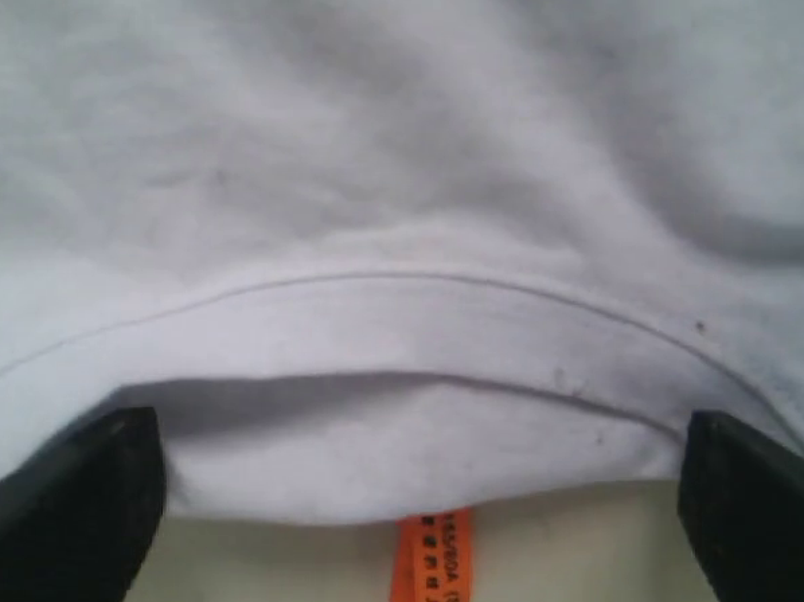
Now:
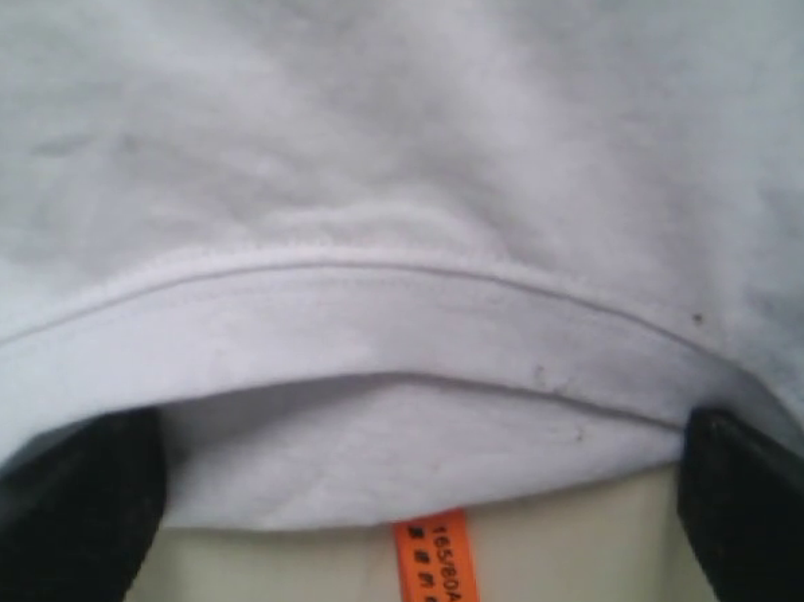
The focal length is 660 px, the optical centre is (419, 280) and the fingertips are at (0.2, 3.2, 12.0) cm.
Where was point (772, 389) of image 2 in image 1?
[775, 406]
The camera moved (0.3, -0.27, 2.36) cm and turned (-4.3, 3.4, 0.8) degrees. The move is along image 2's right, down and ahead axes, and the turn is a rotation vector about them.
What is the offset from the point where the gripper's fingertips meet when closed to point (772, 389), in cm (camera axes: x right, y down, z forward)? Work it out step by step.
In image 1: (775, 406)
Lens distortion: small
Corrected for the turn = (775, 406) rotated by (4.3, -3.4, -0.8) degrees = (724, 348)
Shift in x = 724 - 772 = -48 px
Pixels from centre = 724 - 419 = 305 px
Depth = (focal length · move right - pixels from centre · move ahead) / shift = (660 · 0.3 - 305 · 2.36) / (-48) = (198 - 719.8) / (-48) = -521.8 / (-48) = 10.9 cm
Right of the camera = (x - centre x) · depth / focal length = (772 - 419) · 10.9 / 660 = 5.8 cm
Down from the camera = (y - centre y) · depth / focal length = (389 - 280) · 10.9 / 660 = 1.8 cm
Offset = (right, down, depth) - fingertips = (5.8, 1.8, 10.9) - (0.2, 3.2, 12.0) = (5.6, -1.4, -1.1) cm
Between the fingers? no
